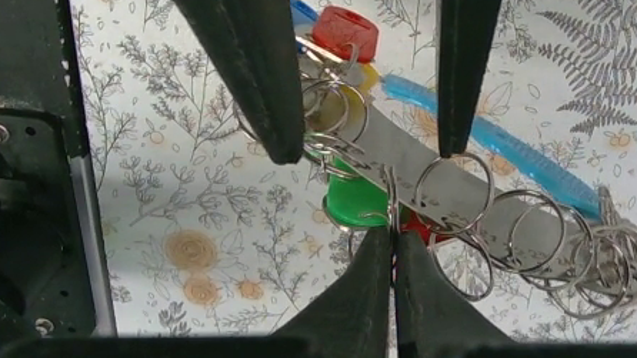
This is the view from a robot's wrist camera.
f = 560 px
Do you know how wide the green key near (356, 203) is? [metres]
Approximately 0.017 metres.
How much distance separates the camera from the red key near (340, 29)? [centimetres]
Approximately 17.7 centimetres.
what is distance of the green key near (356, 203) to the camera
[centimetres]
Approximately 15.4 centimetres.
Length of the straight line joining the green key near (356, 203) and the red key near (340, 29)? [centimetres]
Approximately 5.8 centimetres.
